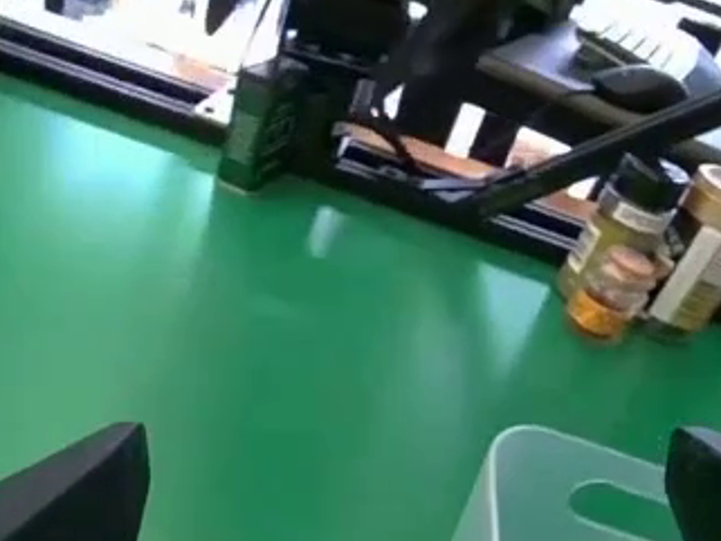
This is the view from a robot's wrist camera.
Input: How far is the black-lidded jar displaced sideways from the gripper fingers?
Output: 191mm to the right, more or less.
Input: Would the gripper still be short of the black-lidded jar after advancing 470mm in the direction it points? Write 1 for yes and 0 for no.
Output: 0
